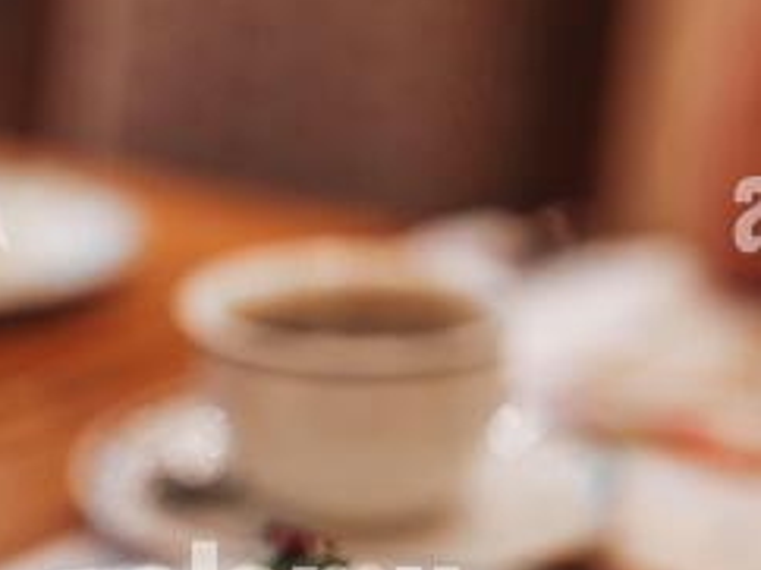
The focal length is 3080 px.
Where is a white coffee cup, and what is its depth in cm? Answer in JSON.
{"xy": [344, 379], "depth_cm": 82.8}
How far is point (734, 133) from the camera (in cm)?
115.5
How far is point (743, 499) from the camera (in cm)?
89.3
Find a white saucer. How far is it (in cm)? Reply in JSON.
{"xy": [485, 533], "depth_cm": 85.0}
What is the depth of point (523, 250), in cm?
114.6
